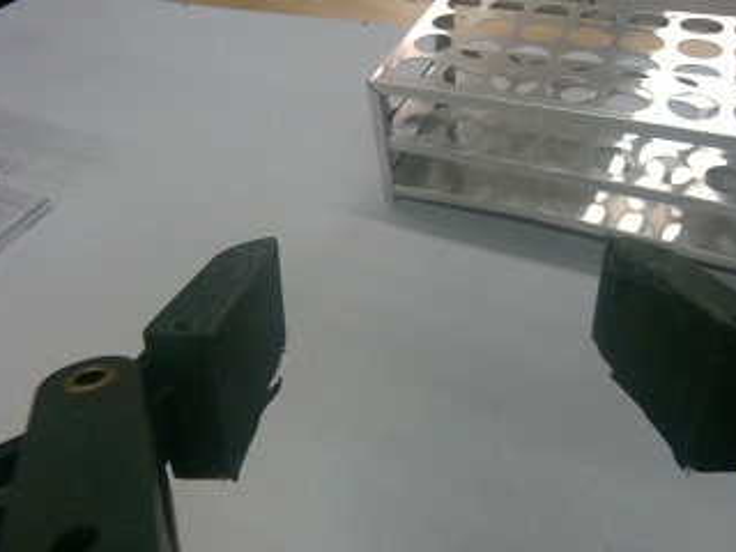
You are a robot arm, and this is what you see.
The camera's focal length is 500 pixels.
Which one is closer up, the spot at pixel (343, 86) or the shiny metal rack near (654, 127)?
The shiny metal rack near (654, 127).
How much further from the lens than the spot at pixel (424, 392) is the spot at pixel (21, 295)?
It's 0.069m deeper.
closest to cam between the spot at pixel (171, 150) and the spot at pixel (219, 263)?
The spot at pixel (219, 263) is nearer.
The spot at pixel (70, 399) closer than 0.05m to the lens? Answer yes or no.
no
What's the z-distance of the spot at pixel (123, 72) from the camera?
Roughly 0.425m.
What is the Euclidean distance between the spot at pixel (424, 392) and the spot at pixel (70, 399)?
Looks like 0.151m.
